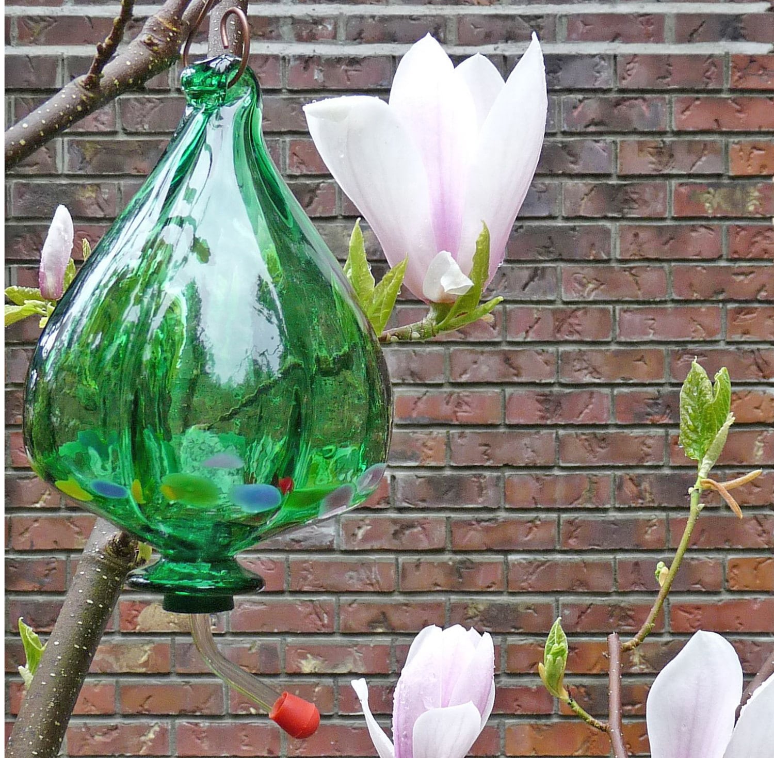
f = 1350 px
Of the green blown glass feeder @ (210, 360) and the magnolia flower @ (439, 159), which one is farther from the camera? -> magnolia flower
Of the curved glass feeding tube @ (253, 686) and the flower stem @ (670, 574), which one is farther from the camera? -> flower stem
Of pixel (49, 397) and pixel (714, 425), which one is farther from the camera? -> pixel (714, 425)
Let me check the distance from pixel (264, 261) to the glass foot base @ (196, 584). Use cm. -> 11
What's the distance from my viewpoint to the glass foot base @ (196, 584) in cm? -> 45
